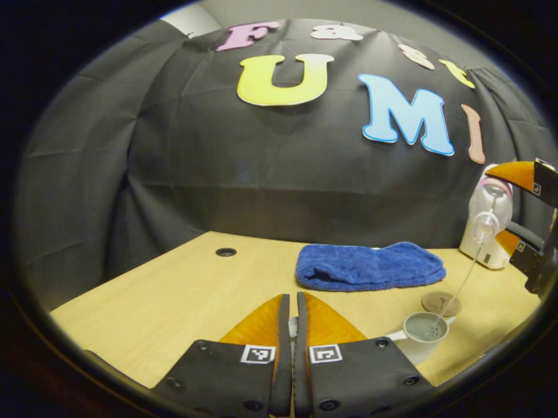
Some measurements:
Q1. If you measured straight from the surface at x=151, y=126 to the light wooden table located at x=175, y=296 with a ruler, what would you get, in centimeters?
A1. 69.2cm

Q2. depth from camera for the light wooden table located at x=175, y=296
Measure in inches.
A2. 10.1in

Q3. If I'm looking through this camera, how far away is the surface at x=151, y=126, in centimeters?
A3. 53.9cm

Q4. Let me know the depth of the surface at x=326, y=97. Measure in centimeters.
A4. 49.8cm

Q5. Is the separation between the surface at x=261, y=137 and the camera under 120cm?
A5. Yes

